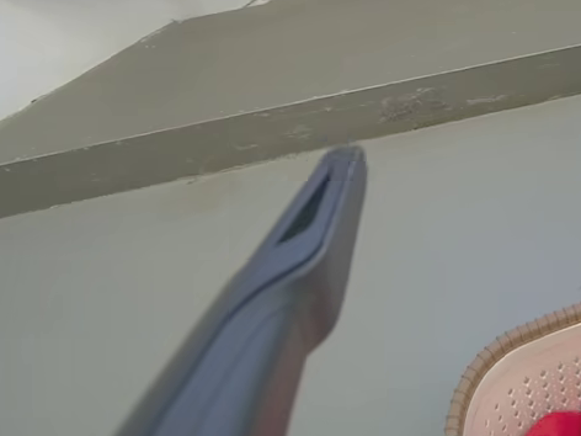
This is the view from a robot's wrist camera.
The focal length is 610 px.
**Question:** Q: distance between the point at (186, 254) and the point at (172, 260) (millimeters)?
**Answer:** Roughly 15mm.

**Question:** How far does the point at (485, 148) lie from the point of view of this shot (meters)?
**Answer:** 0.649m from the camera.

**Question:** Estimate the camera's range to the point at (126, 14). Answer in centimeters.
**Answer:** It's roughly 85.9cm from the lens.

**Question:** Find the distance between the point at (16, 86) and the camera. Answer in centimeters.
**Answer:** About 82.6cm.

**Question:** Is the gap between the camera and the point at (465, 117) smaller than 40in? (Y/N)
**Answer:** Y.

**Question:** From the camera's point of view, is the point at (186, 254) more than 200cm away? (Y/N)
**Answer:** N.

